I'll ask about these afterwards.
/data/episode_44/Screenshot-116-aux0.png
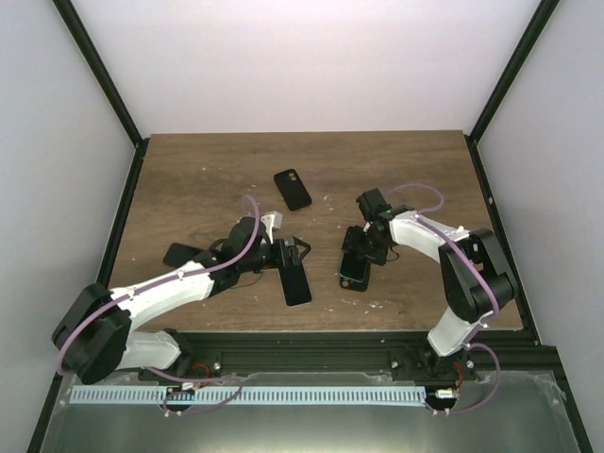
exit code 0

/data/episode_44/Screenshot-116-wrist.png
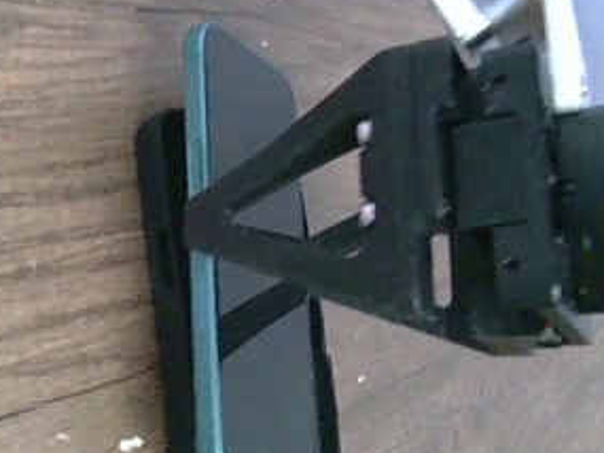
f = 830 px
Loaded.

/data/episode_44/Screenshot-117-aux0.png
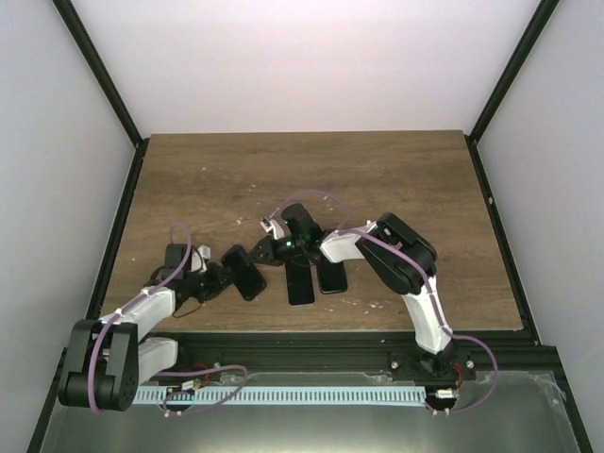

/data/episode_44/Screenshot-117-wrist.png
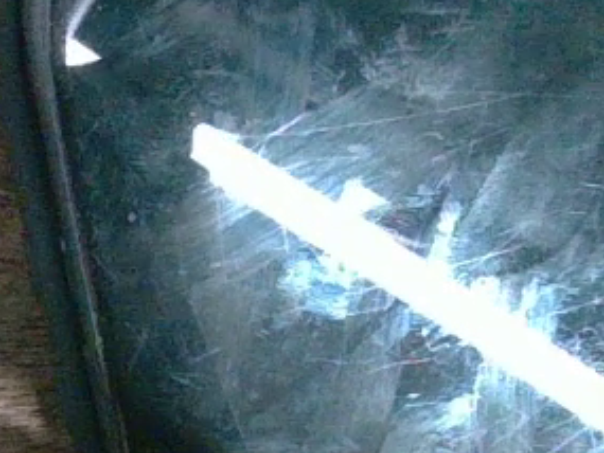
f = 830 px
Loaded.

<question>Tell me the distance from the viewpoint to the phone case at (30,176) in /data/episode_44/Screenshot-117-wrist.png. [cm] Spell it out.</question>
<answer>eight centimetres</answer>
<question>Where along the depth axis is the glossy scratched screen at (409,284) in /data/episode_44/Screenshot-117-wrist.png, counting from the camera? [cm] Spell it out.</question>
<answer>ten centimetres</answer>
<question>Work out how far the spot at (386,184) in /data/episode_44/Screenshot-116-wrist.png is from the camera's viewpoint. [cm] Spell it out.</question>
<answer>twenty-one centimetres</answer>
